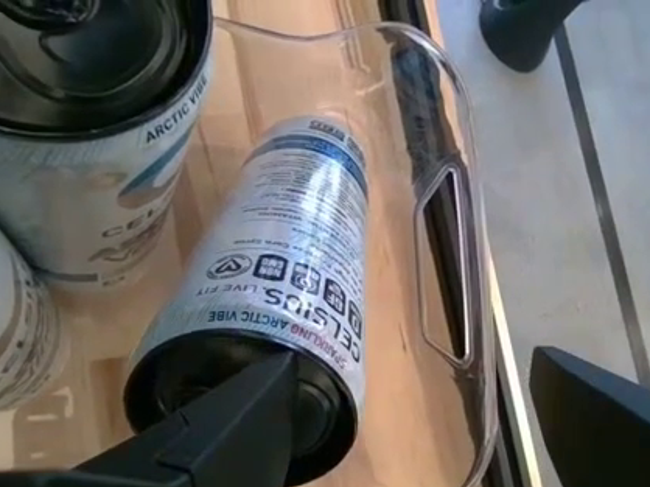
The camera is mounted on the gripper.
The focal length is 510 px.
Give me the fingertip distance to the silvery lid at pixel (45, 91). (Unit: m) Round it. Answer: Estimated at 0.10 m.
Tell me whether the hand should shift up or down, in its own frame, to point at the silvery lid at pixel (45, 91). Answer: You'd move up.
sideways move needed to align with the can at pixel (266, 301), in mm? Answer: That's 33 mm left.
